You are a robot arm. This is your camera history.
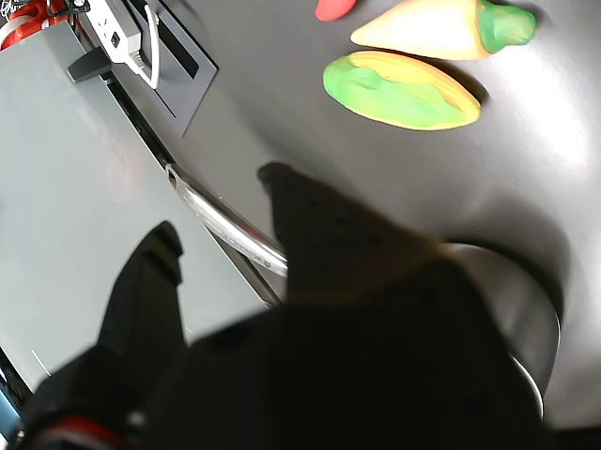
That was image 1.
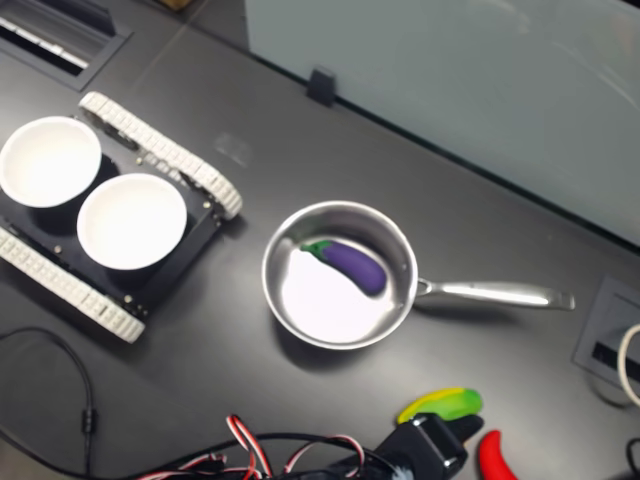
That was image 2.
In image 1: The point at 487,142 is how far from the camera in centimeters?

roughly 26.4 cm

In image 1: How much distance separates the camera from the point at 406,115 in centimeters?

roughly 25.5 cm

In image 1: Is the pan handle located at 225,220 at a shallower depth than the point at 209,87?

yep

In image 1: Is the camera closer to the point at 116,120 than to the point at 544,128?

nope

